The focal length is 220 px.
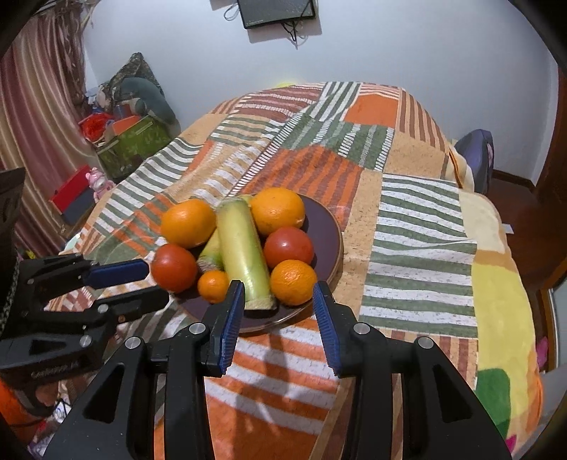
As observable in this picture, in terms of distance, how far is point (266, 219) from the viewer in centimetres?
22.2

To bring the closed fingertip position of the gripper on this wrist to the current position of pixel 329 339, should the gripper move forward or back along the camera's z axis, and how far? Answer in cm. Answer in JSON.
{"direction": "back", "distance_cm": 4.9}

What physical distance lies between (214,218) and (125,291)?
15.7 centimetres

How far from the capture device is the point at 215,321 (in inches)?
3.22

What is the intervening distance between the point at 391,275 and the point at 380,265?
0.02 metres

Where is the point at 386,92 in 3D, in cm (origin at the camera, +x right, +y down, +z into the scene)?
(29.9, -39.0, 45.5)

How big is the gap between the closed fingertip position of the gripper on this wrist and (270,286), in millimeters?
44

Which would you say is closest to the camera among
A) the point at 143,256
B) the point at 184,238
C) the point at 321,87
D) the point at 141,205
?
the point at 184,238

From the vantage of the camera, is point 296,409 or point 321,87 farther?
point 321,87

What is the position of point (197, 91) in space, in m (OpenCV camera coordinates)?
(-0.541, -0.976, 1.185)

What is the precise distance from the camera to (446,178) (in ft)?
1.08

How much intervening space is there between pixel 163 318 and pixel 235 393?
11.0 cm

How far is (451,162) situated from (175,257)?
0.50 m

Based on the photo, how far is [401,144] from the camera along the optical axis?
33.9cm

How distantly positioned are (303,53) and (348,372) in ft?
4.43

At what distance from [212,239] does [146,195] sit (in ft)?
0.84

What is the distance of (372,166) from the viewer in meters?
0.35

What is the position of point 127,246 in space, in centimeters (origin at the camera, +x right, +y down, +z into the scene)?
(-23.8, 1.9, 28.9)

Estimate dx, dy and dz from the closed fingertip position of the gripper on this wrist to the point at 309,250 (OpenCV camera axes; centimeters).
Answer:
(2.7, -2.2, 6.3)

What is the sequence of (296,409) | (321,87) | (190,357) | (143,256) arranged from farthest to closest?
1. (321,87)
2. (143,256)
3. (296,409)
4. (190,357)

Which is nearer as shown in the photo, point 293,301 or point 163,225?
point 293,301

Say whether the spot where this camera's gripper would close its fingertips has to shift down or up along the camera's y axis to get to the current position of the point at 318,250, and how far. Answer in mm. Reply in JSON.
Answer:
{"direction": "up", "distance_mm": 21}

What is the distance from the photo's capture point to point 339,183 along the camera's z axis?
0.978ft

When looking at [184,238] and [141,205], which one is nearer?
[184,238]

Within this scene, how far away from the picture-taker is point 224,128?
462mm

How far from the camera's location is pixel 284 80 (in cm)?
105.4

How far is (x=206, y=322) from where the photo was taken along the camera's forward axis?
82mm
